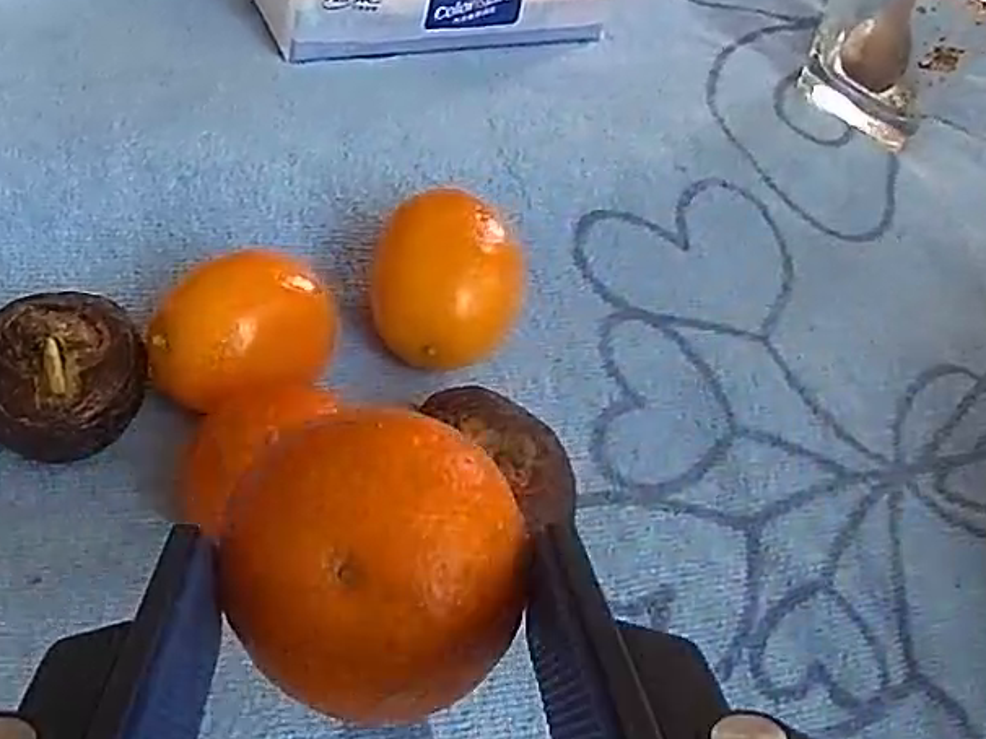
The orange at (378, 539) is approximately 1.4 in in width.
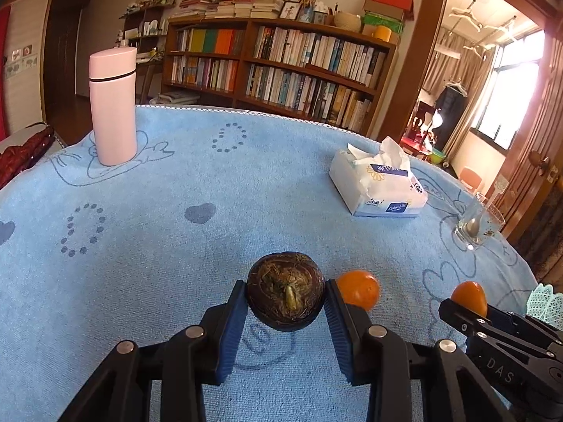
The dark wrinkled fruit is approximately 1.4 in in width.
